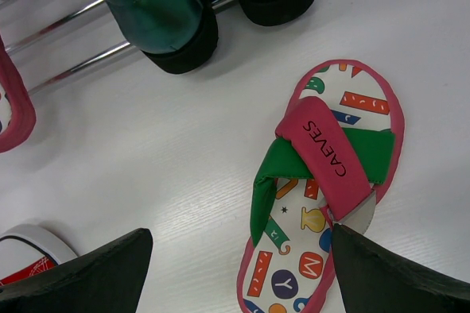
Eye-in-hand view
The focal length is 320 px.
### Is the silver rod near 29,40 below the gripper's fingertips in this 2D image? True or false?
False.

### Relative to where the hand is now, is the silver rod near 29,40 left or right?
That's left.

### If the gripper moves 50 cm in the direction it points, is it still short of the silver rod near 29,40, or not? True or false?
false

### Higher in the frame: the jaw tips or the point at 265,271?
In the frame, the jaw tips appear higher than the point at 265,271.

